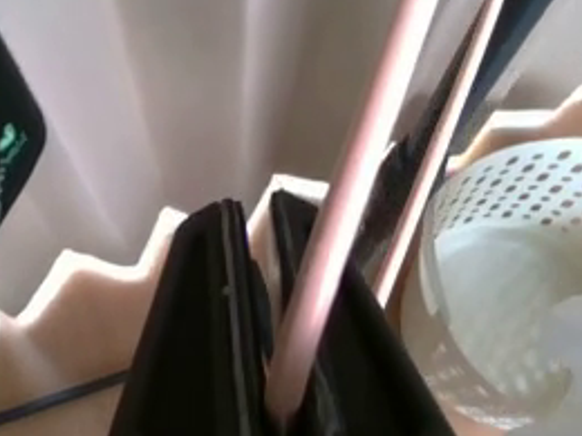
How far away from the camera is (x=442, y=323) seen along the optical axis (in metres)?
0.903

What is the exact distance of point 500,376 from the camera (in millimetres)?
1178

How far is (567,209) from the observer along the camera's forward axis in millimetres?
1195

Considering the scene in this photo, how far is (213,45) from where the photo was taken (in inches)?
28.45

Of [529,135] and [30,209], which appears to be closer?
[30,209]

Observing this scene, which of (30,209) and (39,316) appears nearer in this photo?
(30,209)

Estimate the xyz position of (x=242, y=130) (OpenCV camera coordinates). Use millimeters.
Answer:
(-60, -104, 875)

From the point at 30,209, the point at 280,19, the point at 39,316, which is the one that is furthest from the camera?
the point at 39,316

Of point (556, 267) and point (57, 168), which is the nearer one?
point (57, 168)

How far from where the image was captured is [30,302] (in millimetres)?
1198

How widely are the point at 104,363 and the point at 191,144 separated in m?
0.441

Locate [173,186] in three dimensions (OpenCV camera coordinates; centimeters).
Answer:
(-18.2, -4.9, 111.6)

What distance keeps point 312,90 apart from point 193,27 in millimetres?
343

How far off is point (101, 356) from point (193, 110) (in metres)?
0.516

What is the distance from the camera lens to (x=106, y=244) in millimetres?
1103

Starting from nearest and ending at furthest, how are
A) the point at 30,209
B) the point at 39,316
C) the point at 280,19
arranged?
the point at 280,19, the point at 30,209, the point at 39,316

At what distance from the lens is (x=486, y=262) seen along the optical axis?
1.262 m

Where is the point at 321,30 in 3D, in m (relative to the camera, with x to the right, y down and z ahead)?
(0.032, -0.225, 0.903)

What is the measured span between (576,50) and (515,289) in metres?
0.383

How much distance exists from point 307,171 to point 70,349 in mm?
498

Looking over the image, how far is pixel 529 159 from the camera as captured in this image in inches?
42.09

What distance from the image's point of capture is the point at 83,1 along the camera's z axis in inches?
25.66

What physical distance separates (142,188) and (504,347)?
0.625m
